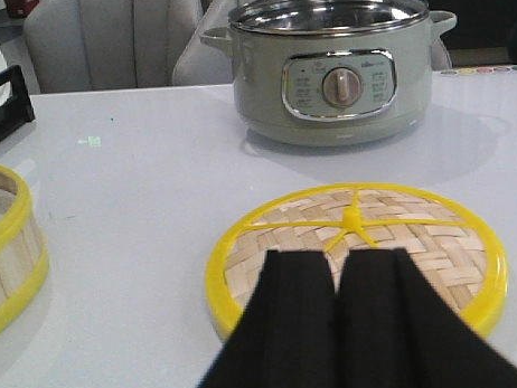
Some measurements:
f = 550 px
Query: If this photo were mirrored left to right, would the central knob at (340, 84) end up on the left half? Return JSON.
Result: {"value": "yes"}
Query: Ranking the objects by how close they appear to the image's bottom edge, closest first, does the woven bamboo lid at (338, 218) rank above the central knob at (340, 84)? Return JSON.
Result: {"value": "yes"}
